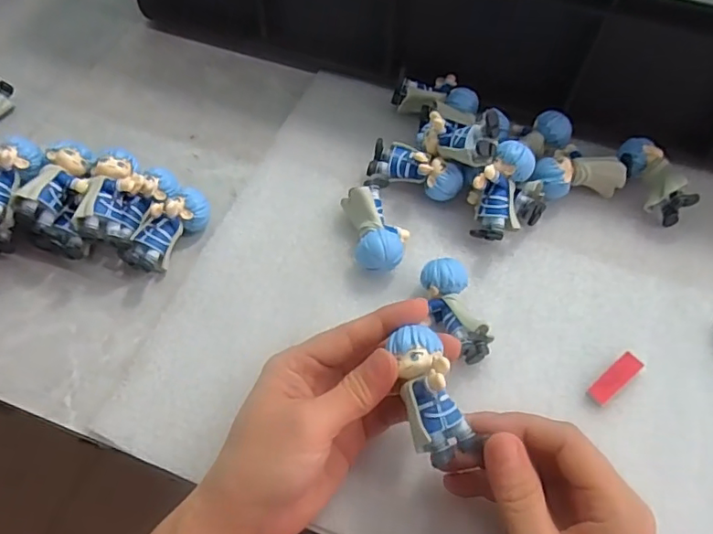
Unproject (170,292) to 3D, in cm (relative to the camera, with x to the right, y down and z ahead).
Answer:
(-11.6, 1.6, 34.0)

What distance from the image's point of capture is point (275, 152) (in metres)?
0.395

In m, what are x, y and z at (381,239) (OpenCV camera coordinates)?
(0.015, -0.017, 0.330)

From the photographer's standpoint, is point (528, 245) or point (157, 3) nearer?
point (528, 245)

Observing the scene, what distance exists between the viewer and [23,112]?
42.1cm

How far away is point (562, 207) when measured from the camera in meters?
0.377

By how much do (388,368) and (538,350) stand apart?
0.389 ft

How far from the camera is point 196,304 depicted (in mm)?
334

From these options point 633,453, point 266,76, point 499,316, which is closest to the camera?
point 633,453

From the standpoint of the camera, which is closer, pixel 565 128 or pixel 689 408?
pixel 689 408

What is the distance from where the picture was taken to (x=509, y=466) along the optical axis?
229mm

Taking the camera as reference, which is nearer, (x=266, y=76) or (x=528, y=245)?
(x=528, y=245)

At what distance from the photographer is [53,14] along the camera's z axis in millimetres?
485

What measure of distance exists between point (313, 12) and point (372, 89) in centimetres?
7.2

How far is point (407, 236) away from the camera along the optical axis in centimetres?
35.3

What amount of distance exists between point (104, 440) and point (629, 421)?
28.5 cm

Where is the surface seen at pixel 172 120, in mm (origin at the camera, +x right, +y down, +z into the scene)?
(-142, -113, 422)

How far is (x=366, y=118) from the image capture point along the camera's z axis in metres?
0.416

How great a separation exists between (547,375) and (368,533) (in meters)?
0.133

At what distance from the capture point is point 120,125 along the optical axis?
0.418m

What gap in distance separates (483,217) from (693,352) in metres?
0.147

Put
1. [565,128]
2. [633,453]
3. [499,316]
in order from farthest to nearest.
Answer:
[565,128] → [499,316] → [633,453]

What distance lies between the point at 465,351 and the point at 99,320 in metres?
0.218
